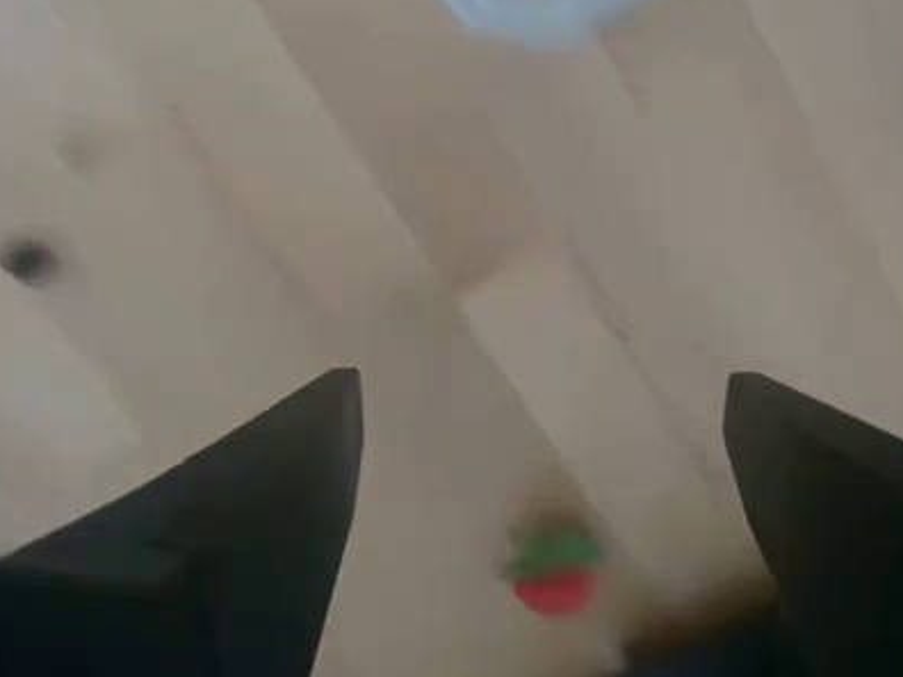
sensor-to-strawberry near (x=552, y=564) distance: 30.2 cm.
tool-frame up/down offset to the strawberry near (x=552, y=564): Down by 15.6 cm.
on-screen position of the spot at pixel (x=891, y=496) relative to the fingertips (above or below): Below.
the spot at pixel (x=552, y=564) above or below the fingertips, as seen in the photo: Below.
